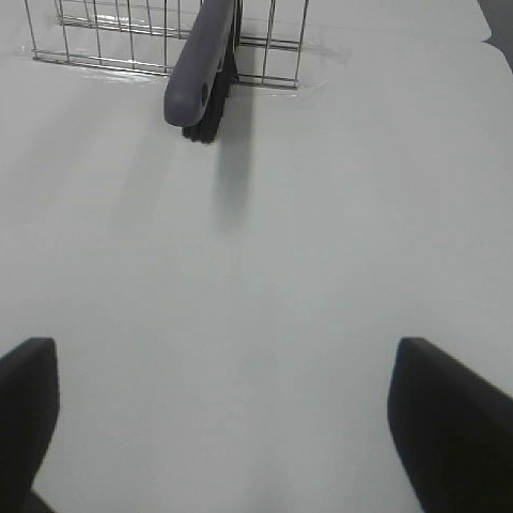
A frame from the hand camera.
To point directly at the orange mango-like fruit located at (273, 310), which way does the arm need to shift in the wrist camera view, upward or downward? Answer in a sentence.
I don't see an orange mango-like fruit.
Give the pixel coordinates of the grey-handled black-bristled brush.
(204, 64)
